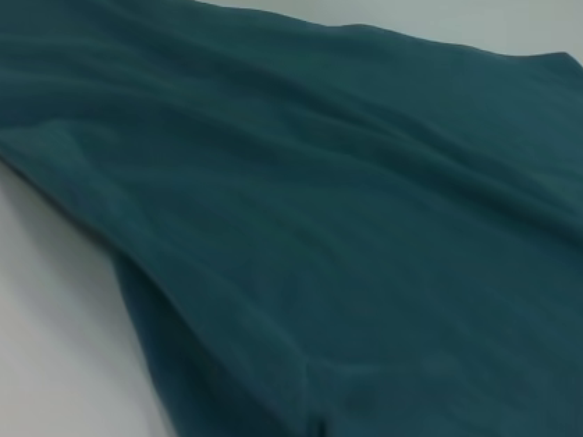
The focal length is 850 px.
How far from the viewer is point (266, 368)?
25.0 centimetres

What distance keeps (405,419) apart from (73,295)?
116mm

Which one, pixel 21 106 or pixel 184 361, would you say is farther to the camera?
pixel 21 106

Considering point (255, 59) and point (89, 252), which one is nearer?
point (89, 252)

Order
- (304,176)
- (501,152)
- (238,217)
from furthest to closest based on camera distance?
(501,152)
(304,176)
(238,217)

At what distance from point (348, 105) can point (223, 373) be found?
0.28m

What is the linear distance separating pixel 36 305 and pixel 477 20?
0.64 m

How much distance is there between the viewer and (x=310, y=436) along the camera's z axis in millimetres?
242

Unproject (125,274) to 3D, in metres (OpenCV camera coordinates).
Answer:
(-0.058, 0.020, 0.295)

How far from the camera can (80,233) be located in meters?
0.32

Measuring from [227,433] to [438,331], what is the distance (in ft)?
0.37

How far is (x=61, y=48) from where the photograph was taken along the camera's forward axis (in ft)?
1.48

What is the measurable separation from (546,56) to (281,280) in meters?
0.48

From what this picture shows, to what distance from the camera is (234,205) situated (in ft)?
1.20

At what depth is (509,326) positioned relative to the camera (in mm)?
346

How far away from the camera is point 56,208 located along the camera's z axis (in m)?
0.33

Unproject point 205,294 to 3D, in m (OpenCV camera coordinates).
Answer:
(-0.027, 0.024, 0.264)

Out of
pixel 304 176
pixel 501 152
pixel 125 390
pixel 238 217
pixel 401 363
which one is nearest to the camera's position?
pixel 125 390

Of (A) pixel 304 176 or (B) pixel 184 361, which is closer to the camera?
(B) pixel 184 361

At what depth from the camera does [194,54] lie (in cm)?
50.0

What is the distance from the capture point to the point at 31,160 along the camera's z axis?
33.7 cm

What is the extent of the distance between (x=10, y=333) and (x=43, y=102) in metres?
0.16

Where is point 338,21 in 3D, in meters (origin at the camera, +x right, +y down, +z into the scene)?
(0.038, -0.158, 0.676)
